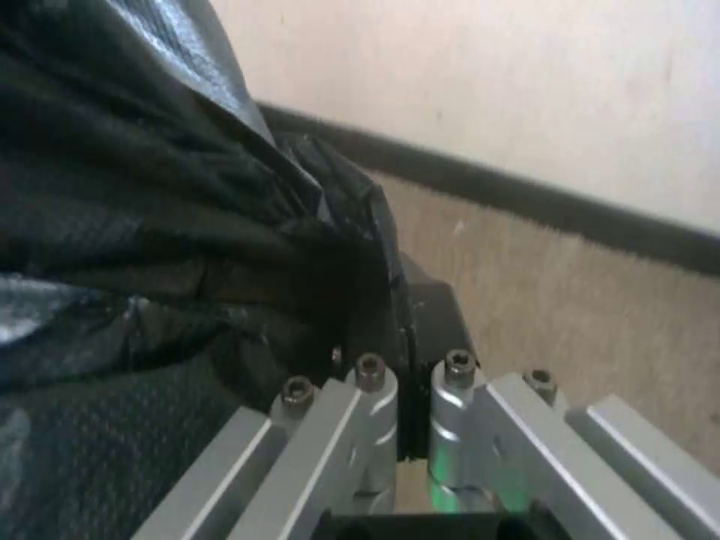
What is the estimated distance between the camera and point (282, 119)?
1.868 feet

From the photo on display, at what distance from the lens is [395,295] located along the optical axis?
12.1 cm

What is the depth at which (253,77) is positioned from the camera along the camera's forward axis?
0.527 m
